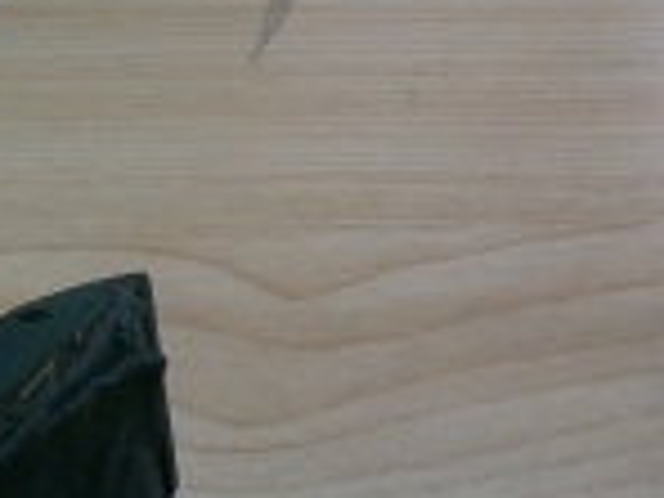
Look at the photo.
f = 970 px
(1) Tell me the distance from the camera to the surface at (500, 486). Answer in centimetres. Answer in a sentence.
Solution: From where the picture was taken, the surface at (500, 486) is about 12.8 cm away.
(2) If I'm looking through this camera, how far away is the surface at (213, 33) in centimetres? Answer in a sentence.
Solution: The surface at (213, 33) lies at roughly 21.8 cm from the camera.
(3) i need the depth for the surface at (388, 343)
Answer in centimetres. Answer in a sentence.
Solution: The surface at (388, 343) sits 14.9 cm from the camera.
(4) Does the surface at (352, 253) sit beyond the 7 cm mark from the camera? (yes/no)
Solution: yes
